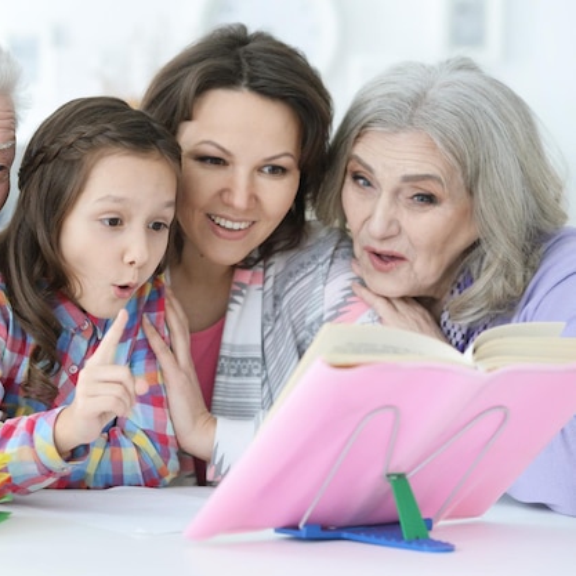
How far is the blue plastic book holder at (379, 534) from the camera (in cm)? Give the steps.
Edges: (275, 529), (454, 547)
True size ≈ 14.0 cm
Size in the image = √((454 - 275)² + (547 - 529)²) = 180 px
Focal length ≈ 2190 px
Depth = focal length × true size / size in the image = 2190 × 14.0 / 180 = 170.3 cm
